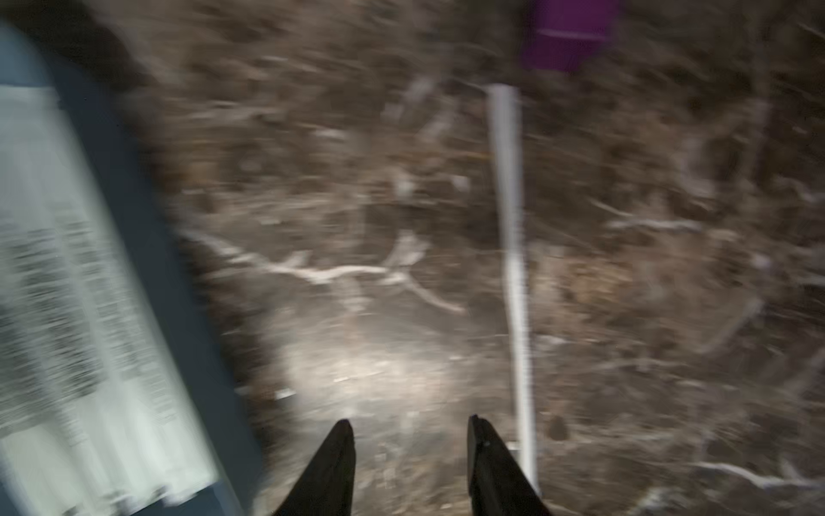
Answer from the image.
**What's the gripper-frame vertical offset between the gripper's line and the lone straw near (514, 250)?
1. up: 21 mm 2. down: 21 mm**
1. up: 21 mm

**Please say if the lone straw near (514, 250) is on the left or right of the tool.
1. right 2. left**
1. right

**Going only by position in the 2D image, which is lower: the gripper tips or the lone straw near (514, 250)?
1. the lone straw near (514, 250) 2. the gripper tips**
2. the gripper tips

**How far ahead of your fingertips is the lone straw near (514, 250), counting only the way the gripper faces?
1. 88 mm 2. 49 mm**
1. 88 mm

